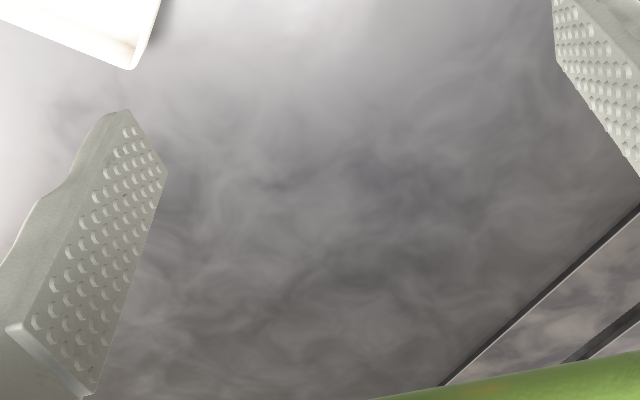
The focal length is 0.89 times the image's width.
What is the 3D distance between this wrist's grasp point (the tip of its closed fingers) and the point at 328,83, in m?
0.229

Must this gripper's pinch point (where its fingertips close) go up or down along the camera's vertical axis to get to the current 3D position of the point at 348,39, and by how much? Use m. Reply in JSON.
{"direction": "up", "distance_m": 0.069}

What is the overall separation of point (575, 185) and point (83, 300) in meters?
0.393

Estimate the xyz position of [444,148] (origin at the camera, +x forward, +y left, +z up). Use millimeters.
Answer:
(402, -87, 36)

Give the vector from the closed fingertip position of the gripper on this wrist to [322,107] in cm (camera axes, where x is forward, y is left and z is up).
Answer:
(23.6, 0.2, 3.3)

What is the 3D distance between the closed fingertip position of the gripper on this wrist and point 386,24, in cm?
21.7

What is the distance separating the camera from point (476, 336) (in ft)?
1.772

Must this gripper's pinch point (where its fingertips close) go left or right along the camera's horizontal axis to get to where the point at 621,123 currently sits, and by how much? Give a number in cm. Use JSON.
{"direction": "right", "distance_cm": 5.1}

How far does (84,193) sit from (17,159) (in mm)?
327

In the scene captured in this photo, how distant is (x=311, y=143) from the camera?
1.304 ft

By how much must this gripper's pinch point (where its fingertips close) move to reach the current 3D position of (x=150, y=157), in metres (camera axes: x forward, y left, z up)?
(0.008, 0.049, -0.017)

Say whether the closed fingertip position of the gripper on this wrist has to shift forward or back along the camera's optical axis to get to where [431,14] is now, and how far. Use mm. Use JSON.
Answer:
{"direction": "forward", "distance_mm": 196}

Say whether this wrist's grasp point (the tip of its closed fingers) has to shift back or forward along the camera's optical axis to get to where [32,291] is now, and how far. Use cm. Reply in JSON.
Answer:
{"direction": "back", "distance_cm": 4.4}

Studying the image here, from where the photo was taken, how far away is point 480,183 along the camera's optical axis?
422 millimetres

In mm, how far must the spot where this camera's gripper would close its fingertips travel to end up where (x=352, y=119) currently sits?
244

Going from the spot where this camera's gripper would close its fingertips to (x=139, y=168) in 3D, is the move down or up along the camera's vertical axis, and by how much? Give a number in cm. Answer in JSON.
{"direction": "down", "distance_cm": 2.1}

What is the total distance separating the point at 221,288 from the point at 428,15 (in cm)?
28.3

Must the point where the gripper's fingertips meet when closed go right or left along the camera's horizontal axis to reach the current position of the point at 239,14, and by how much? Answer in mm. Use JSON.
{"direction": "left", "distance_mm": 52}

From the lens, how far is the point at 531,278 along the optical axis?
489mm

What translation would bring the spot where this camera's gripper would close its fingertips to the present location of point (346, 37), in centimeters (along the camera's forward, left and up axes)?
(20.5, -1.2, 7.0)
